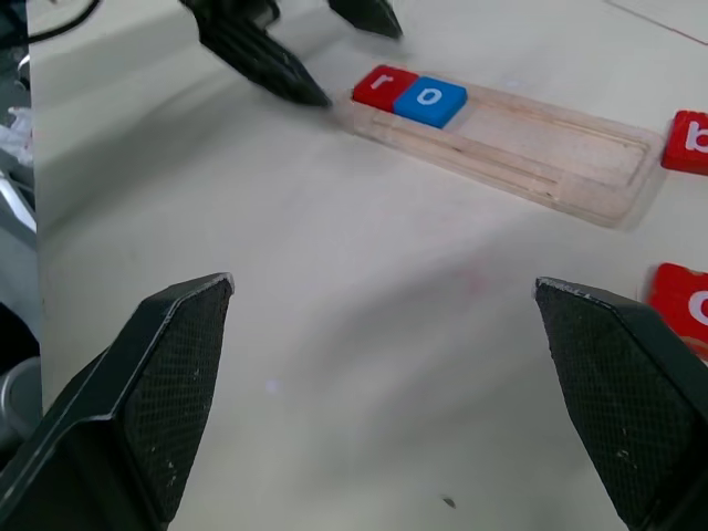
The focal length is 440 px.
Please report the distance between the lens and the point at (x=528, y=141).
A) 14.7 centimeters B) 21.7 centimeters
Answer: B)
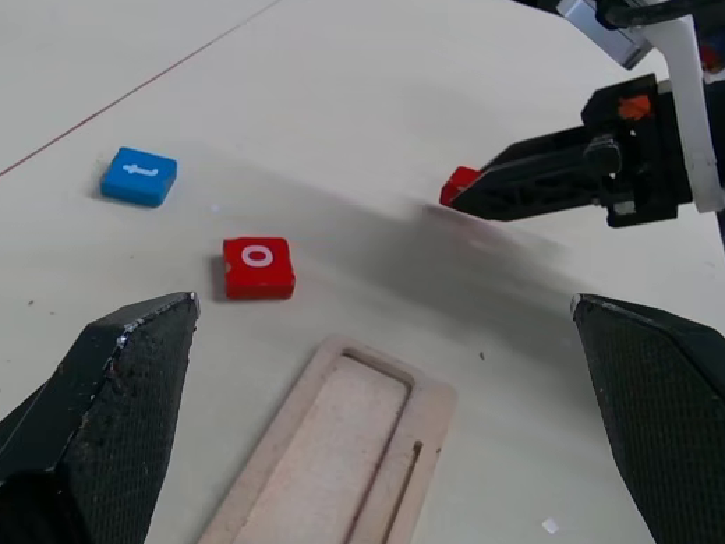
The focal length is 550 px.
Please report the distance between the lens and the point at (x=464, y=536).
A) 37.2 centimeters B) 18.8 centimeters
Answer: B)
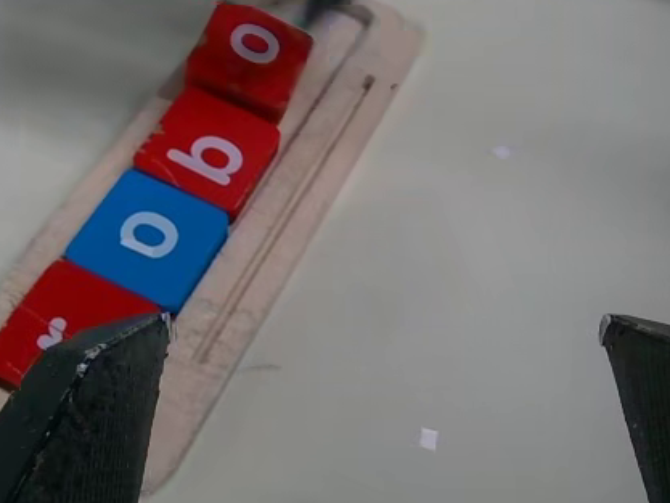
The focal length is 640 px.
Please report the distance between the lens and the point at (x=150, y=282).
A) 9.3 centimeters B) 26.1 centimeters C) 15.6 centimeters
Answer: C)
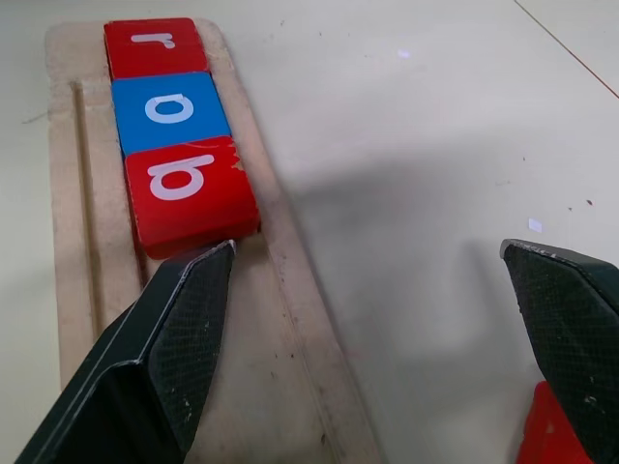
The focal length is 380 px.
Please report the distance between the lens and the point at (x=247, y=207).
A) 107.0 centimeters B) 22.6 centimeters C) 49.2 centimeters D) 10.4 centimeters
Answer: D)
